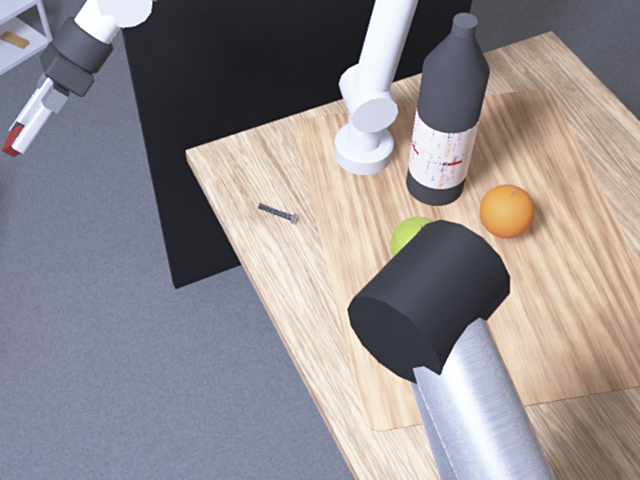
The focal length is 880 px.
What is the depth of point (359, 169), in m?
1.335
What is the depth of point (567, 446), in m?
1.088
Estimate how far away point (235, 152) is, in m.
1.376
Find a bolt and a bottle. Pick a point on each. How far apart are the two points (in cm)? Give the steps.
Bolt: pixel (279, 213), depth ≈ 128.9 cm
Bottle: pixel (447, 115), depth ≈ 116.5 cm
Offset in the image plane ≈ 26.2 cm
Depth offset = 128.9 - 116.5 = 12.4 cm
Straight-line distance = sqrt(offset in the image plane^2 + depth offset^2) = sqrt(26.2^2 + 12.4^2) = 29.0 cm
